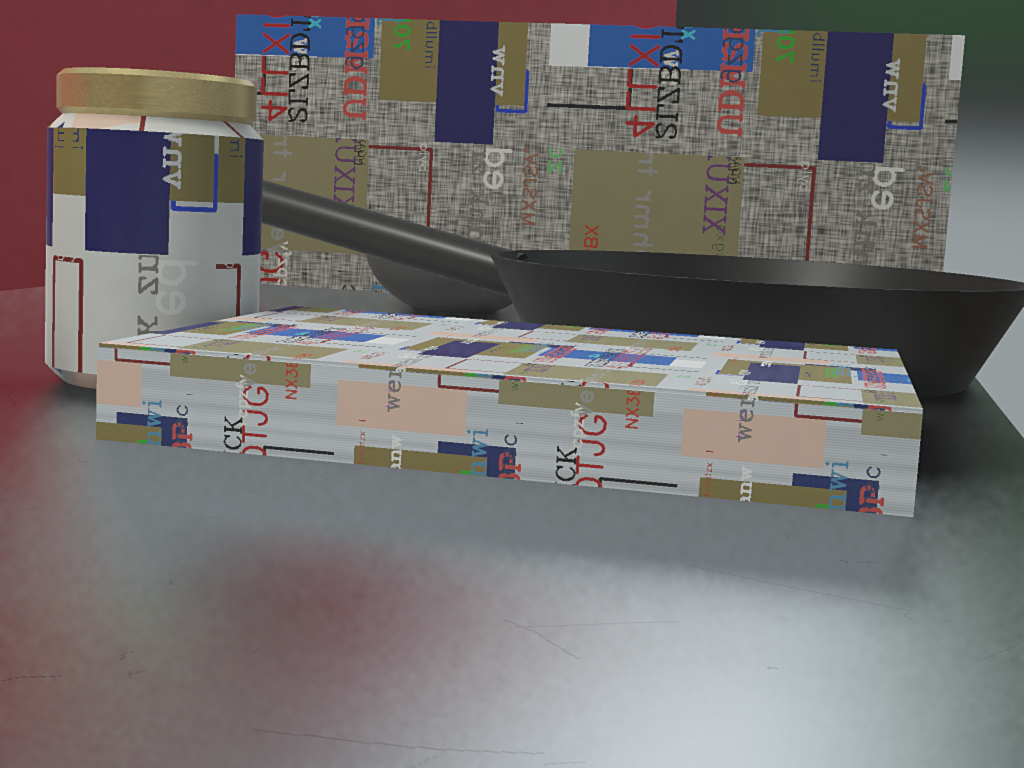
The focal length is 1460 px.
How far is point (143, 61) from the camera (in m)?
3.765
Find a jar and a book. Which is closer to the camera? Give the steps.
Jar: at (148, 208), depth ≈ 47.9 cm
Book: at (528, 404), depth ≈ 37.7 cm
Depths: 37.7 < 47.9
Answer: book
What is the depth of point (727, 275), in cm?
76.7
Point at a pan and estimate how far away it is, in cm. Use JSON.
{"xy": [895, 319], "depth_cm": 55.1}
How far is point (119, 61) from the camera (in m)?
3.707
